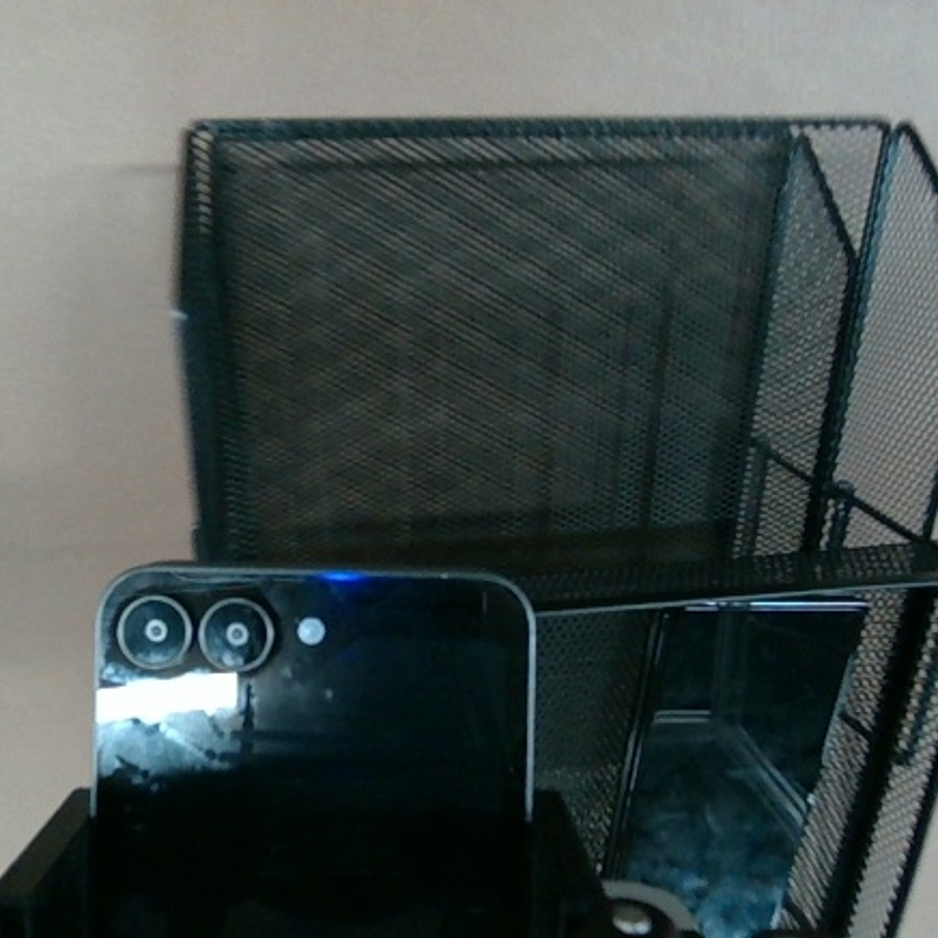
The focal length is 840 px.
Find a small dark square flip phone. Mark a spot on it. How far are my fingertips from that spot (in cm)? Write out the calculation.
Where the fingertips would meet: at (322, 822), depth ≈ 16.4 cm
Small dark square flip phone: at (308, 797), depth ≈ 14.8 cm
Forward = object depth - fingertip depth = 14.8 - 16.4 = -1.6 cm
Right of the fingertips ≈ -0.1 cm
Down from the fingertips ≈ -1.0 cm
Total distance = sqrt(forward^2 + right^2 + down^2) = sqrt((-1.6)^2 + (-0.1)^2 + (-1.0)^2) = 1.9 cm
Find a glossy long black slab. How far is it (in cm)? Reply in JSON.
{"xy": [745, 743], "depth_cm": 28.8}
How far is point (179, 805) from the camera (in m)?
0.149
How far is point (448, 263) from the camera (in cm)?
34.9
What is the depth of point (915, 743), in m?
0.293
